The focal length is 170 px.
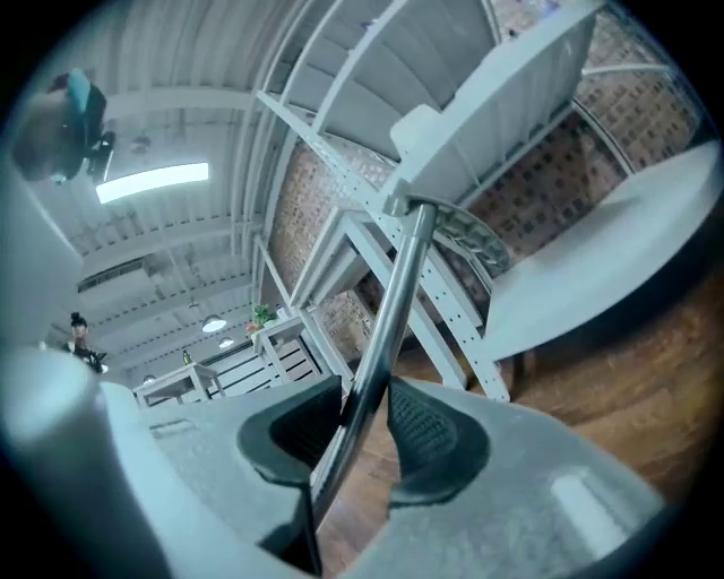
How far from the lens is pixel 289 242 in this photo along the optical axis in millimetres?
2094

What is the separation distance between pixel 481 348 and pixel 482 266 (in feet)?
1.96

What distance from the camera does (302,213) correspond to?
172.0 centimetres

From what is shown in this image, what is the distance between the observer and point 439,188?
0.47m

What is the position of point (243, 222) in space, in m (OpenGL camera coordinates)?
(-1.767, 0.996, -2.120)

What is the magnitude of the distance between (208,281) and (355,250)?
4074 millimetres

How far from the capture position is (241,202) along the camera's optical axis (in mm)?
2197

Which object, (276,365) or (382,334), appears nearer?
(382,334)

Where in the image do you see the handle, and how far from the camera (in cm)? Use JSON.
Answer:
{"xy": [389, 295], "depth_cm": 9.8}

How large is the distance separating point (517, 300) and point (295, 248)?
214.3 cm

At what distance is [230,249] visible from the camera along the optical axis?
273.8cm

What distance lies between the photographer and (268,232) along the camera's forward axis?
246.0 centimetres

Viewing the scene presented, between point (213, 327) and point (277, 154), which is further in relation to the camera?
point (213, 327)

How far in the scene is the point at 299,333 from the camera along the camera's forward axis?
6.055 feet

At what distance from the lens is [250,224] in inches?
87.84

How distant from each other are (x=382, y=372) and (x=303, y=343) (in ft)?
7.31

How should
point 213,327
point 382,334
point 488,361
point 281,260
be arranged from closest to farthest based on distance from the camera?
point 382,334 < point 488,361 < point 281,260 < point 213,327

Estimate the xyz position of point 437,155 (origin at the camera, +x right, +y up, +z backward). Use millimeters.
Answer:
(150, 280, -288)
